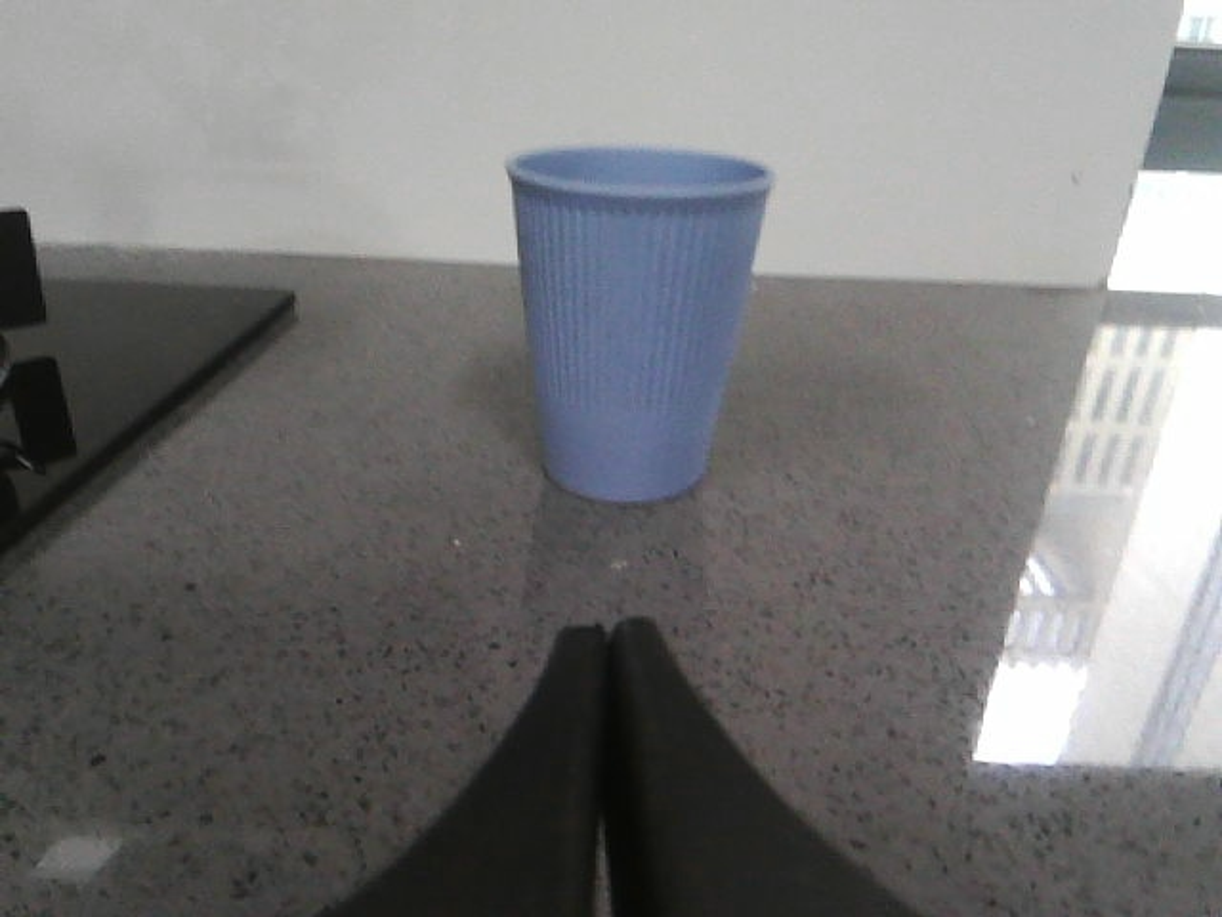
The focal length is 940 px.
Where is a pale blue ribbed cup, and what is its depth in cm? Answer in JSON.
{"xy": [636, 323], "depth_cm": 27.1}
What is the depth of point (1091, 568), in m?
0.291
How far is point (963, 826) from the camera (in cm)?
19.8
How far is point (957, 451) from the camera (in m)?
0.359
